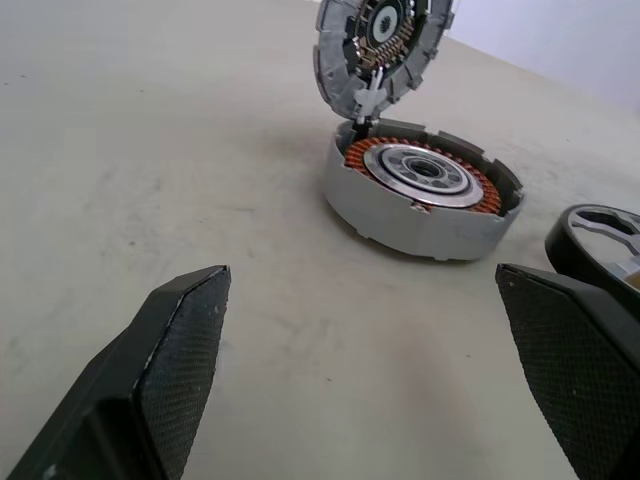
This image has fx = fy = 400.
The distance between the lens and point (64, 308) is 0.114 meters.
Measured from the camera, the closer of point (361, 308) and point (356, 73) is point (361, 308).
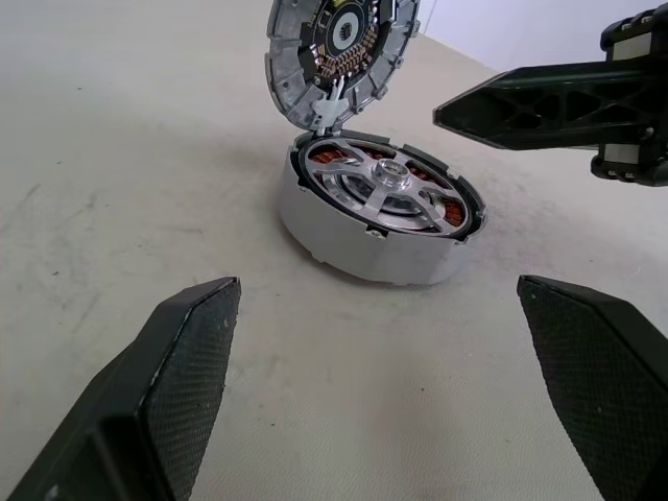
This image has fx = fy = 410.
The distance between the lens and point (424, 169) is 0.206 meters.
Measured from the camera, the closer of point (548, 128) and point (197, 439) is point (197, 439).
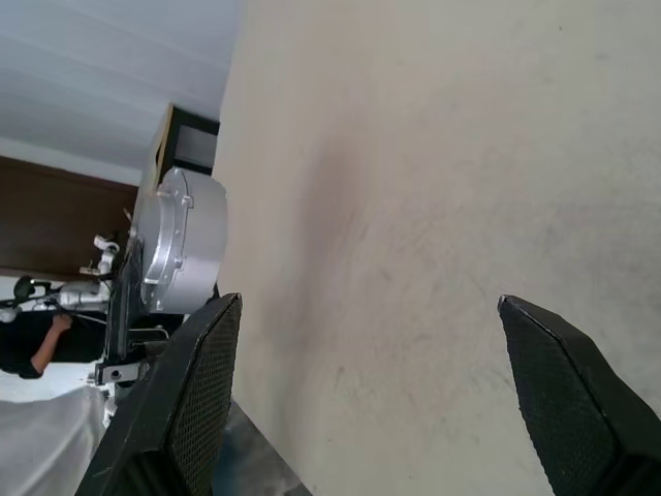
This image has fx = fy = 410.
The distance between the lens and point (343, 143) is 0.302 meters.
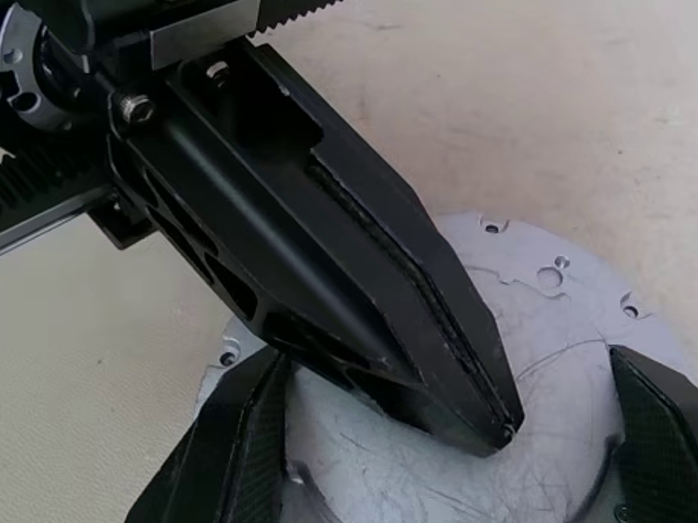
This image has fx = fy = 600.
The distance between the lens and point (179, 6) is 0.079 meters.
